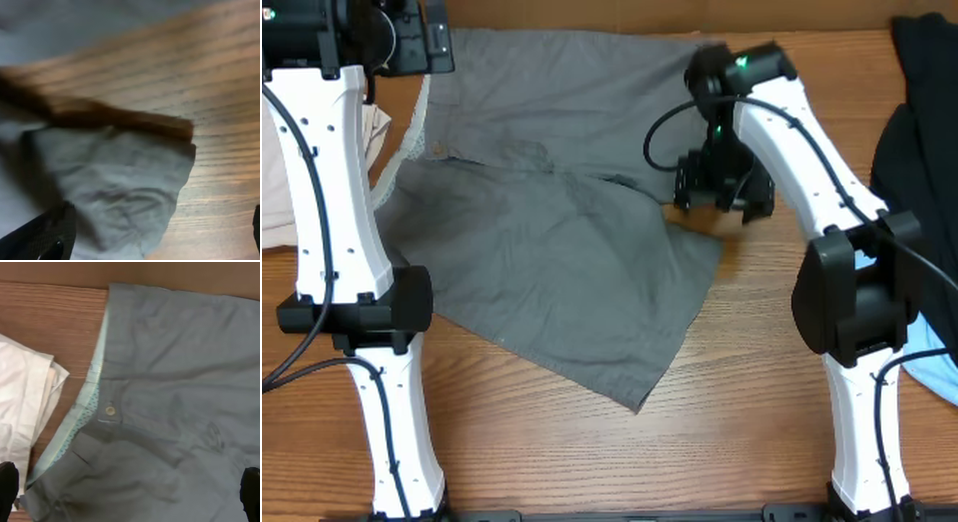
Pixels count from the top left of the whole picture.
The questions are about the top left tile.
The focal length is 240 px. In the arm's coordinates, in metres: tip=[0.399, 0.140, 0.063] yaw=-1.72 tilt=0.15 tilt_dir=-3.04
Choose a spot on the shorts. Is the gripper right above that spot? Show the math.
Shorts: pixel (116, 183)
Spot straight below the gripper: (161, 126)
Offset right in the image: about -0.031 m
Offset up in the image: about -0.040 m
Image right, in the arm's axes = (cos(yaw), sin(yaw)) = (cos(-1.72), sin(-1.72)) = (-0.149, -0.989)
Image up, in the arm's axes = (-sin(yaw), cos(yaw)) = (0.989, -0.149)
Move = offset right * image right + offset up * image up = -0.031 * (-0.149, -0.989) + (-0.040) * (0.989, -0.149) = (-0.035, 0.037) m
Goal = tip + move = (0.399, 0.140) + (-0.035, 0.037) = (0.364, 0.177) m
Distance to move = sqrt((-0.035)^2 + 0.037^2) = 0.051 m
Lined up (within 0.02 m)? 0.051 >= 0.02, so no
